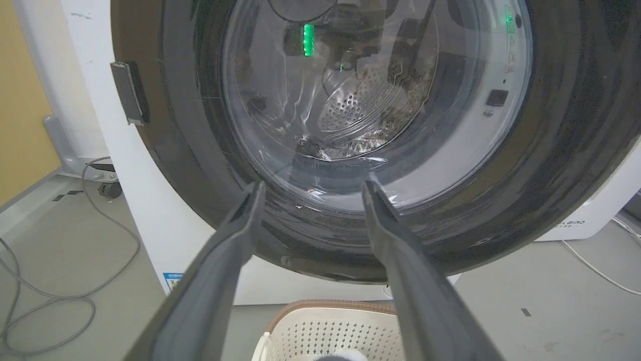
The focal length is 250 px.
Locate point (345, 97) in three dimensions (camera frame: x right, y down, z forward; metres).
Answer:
(0.041, -0.108, 0.340)

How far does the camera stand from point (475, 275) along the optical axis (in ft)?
2.125

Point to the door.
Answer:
(551, 166)

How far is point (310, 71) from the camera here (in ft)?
1.034

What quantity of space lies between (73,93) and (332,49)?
2.901ft

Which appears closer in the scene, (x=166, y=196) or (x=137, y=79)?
(x=137, y=79)

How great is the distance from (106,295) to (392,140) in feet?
2.230

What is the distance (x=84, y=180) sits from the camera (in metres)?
0.849

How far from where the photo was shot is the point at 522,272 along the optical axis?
666 mm

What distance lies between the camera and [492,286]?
626mm

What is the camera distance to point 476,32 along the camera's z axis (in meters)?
0.279

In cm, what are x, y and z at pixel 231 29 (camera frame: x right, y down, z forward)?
(-9.0, -15.4, 25.6)

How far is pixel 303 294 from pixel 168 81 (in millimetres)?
437

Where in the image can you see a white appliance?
(595, 220)

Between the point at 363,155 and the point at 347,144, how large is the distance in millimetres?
30

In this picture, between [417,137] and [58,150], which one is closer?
[417,137]

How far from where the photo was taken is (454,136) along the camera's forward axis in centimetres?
34.8

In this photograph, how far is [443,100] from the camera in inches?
13.09

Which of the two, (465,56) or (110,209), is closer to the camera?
(465,56)
